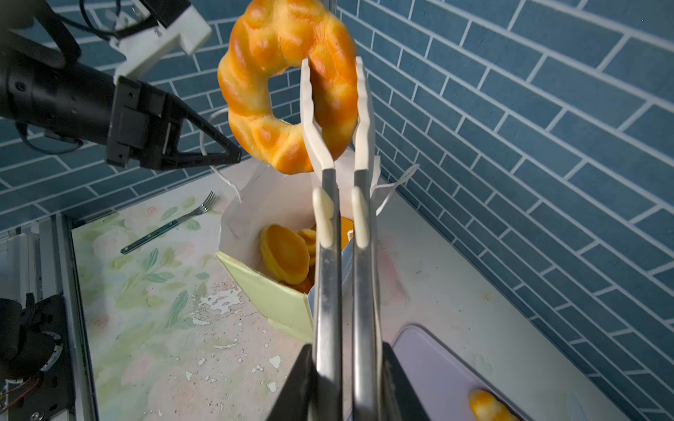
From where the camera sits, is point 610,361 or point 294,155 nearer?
point 294,155

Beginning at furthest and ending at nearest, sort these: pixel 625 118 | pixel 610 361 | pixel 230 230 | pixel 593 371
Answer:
1. pixel 593 371
2. pixel 610 361
3. pixel 625 118
4. pixel 230 230

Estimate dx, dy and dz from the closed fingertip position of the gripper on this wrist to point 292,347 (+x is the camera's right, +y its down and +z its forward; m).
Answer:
(-0.092, 0.171, 0.347)

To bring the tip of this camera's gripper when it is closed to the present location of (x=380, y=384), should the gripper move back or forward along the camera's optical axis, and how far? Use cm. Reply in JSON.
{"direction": "back", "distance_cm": 2.9}

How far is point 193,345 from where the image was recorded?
0.43 meters

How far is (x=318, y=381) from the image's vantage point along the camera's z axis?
66 millimetres

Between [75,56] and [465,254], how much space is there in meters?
0.68

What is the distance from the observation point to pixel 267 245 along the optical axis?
1.075ft

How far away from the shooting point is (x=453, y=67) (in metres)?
0.44

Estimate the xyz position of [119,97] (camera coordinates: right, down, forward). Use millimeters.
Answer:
(-171, -89, 182)

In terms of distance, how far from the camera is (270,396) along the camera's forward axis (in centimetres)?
39.8

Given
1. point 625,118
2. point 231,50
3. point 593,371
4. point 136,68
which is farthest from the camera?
point 593,371

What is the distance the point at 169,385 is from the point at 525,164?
0.70 m

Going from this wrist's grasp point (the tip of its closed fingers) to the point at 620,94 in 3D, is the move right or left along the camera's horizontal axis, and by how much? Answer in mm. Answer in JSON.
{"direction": "right", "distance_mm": 343}

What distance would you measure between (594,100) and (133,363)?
2.612ft

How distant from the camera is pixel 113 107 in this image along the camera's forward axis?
0.18 m

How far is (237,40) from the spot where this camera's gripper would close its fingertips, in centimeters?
16.6

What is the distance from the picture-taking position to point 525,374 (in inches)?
17.82

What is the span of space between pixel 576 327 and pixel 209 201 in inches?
32.85

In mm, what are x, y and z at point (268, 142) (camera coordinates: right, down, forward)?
(-48, -47, 153)

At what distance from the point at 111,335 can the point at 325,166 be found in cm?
56.4

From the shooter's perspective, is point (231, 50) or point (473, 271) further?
point (473, 271)

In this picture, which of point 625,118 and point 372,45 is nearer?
point 625,118

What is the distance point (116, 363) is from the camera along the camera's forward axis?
1.331ft

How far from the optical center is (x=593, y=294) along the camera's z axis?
0.41 m

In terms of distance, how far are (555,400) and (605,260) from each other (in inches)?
10.22

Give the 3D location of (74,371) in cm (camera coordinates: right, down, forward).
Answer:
(-44.7, 23.4, 39.3)
